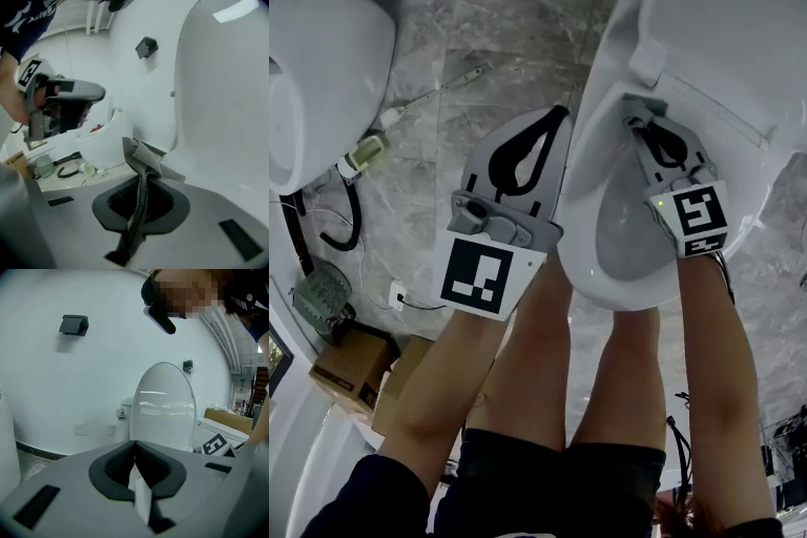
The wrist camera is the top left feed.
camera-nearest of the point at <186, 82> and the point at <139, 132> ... point at <186, 82>
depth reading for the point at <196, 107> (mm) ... 117
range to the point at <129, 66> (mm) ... 869
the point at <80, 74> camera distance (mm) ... 1162
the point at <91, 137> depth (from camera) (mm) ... 716
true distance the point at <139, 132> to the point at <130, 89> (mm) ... 625
